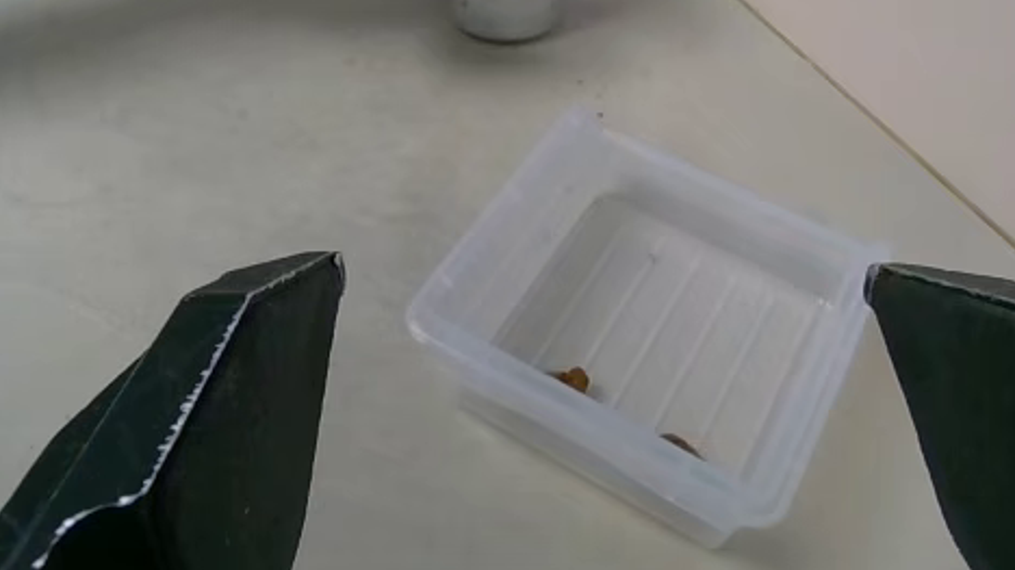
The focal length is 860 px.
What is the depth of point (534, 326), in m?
0.251
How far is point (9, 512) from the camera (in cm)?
5.8
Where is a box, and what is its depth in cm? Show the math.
Location: (649, 334)
Endpoints: (459, 243), (828, 413)
Apparent span = √((828 - 459)² + (413 - 243)²) = 406 px
True span ≈ 11.6 cm
Depth = focal length × true span / apparent span = 860 × 11.6 / 406 = 24.6 cm
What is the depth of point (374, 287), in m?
0.257
